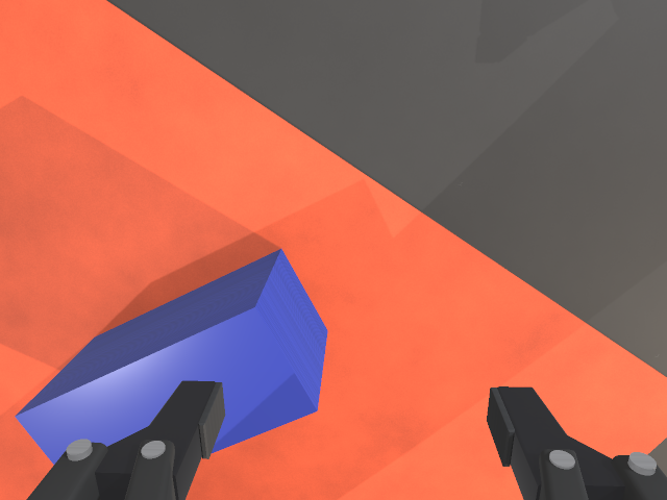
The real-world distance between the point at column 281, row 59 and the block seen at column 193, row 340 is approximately 14 centimeters.
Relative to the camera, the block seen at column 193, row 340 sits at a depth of 22 centimeters.
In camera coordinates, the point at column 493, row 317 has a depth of 29 centimeters.
